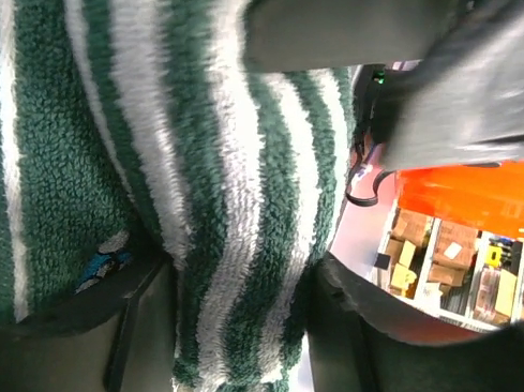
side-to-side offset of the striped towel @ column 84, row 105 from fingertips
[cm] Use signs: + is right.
-3.8

